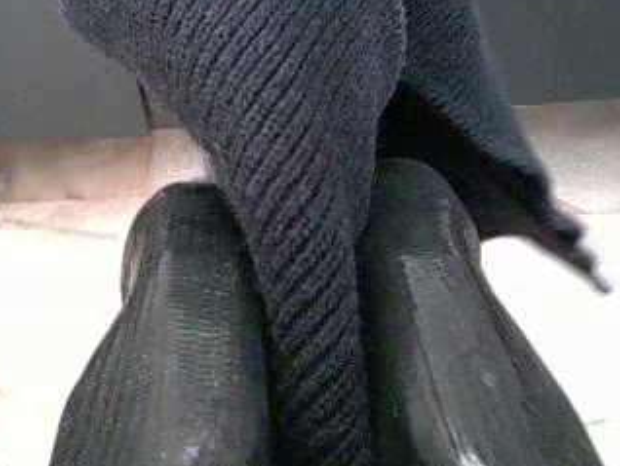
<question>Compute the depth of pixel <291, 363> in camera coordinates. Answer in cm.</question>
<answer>The camera is separated from pixel <291, 363> by 6.5 centimetres.</answer>
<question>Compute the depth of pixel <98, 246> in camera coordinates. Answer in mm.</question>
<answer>Pixel <98, 246> lies at roughly 1145 millimetres from the camera.</answer>
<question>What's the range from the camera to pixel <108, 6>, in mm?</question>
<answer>From where the picture was taken, pixel <108, 6> is about 74 millimetres away.</answer>
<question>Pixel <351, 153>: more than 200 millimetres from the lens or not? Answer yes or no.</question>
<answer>no</answer>
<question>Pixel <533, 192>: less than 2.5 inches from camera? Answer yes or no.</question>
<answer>no</answer>
